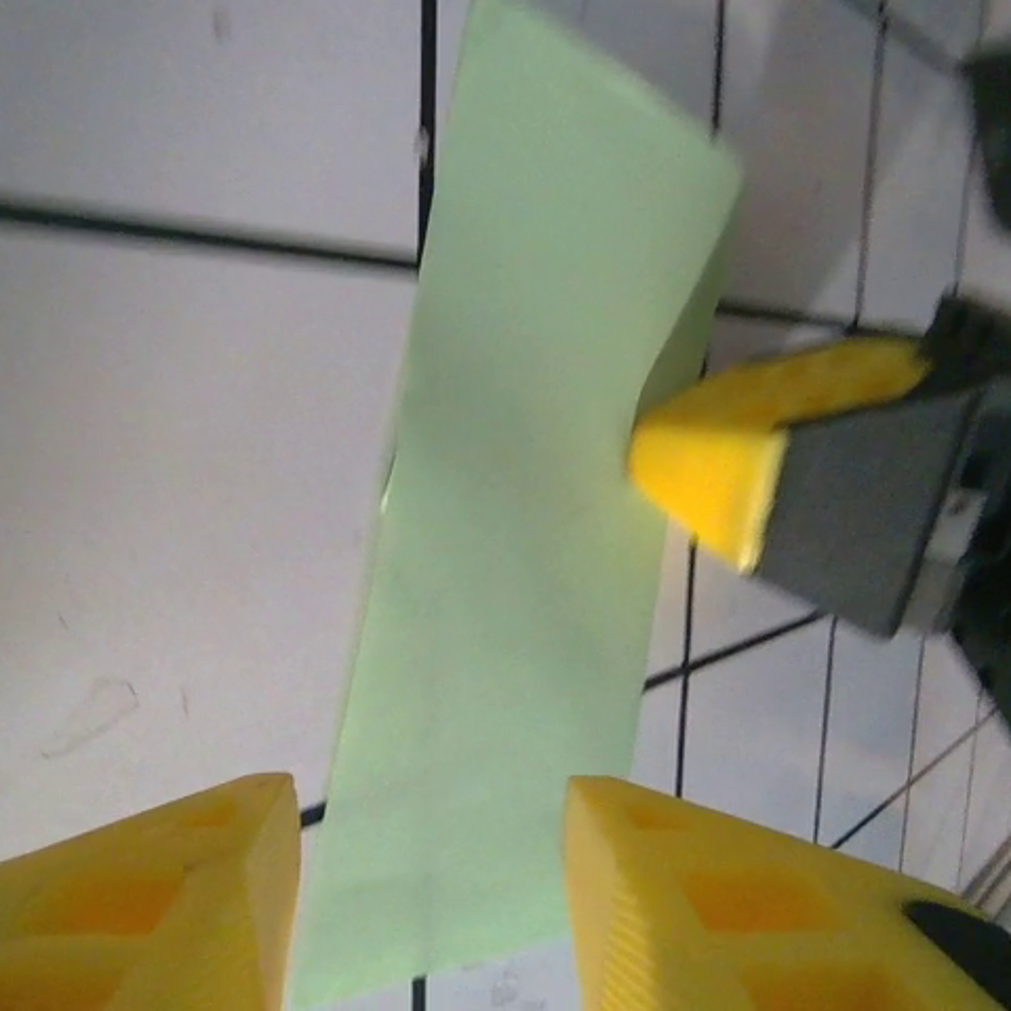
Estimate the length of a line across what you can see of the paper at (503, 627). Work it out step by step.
True span ≈ 20.3 cm
Endpoints: (441, 969), (608, 59)
Span in the image = √((608 − 441)² + (969 − 59)²) = 925 px
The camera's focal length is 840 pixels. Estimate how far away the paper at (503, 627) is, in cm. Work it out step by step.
Depth = focal length × true span ÷ span in the image = 840 × 20.3 ÷ 925 = 18.4 cm
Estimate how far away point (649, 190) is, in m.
0.198
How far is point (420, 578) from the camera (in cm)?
16.3
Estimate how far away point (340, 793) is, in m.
0.156
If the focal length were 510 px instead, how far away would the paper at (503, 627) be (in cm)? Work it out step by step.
Depth = focal length × true span ÷ span in the image = 510 × 20.3 ÷ 925 = 11.2 cm
